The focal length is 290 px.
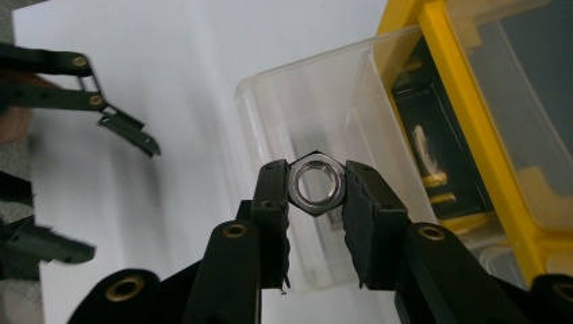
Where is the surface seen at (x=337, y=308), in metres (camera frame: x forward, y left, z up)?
(0.230, -0.040, -0.115)

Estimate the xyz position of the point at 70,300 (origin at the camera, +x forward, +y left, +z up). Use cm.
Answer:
(24.7, 18.2, -11.7)

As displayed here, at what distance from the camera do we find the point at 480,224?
204 mm

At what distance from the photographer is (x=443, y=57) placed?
139mm

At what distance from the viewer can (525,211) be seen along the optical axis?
119 millimetres

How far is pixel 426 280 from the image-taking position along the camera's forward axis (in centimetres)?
5.8

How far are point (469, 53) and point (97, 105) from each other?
205 millimetres

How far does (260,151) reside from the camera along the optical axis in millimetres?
158

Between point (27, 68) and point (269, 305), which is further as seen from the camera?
point (269, 305)

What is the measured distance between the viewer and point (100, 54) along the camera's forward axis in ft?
0.983

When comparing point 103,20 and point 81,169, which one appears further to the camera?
point 103,20

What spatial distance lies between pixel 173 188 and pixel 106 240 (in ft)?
0.242

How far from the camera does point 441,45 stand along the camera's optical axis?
0.459 ft

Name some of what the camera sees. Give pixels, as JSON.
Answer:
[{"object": "nut", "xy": [315, 182]}, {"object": "clear drawer", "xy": [325, 127]}]

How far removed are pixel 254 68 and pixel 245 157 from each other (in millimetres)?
89

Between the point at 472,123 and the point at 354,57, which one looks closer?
the point at 472,123

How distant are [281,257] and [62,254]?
15.9 centimetres

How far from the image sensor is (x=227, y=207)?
255 millimetres
